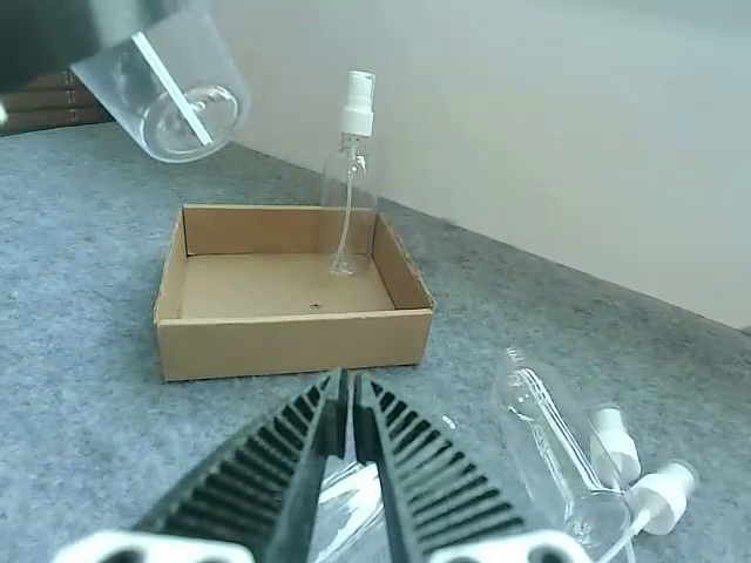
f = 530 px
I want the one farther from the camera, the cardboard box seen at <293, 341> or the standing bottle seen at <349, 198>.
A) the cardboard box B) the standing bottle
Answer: B)
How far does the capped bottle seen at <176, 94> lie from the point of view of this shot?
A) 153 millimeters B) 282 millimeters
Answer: A)
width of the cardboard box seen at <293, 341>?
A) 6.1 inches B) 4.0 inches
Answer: A)
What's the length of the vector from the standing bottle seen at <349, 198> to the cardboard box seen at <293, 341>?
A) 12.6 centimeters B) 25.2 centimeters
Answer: A)
